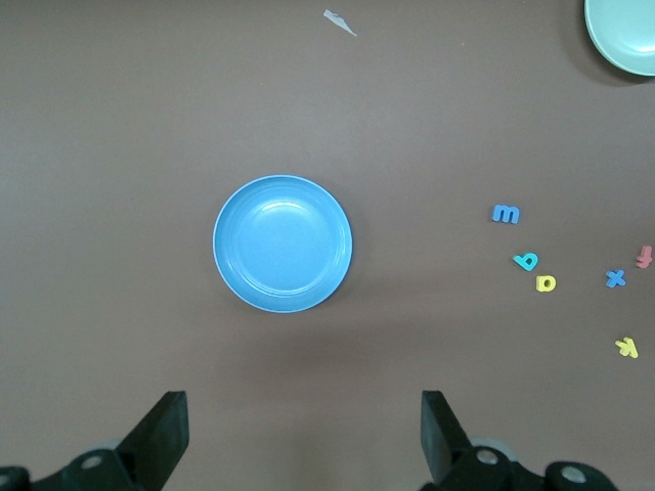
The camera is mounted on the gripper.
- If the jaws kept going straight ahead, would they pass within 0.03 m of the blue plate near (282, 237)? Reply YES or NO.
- NO
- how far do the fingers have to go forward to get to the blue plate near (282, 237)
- Around 423 mm
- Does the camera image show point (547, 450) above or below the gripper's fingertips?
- Below
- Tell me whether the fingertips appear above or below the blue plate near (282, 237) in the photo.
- Below
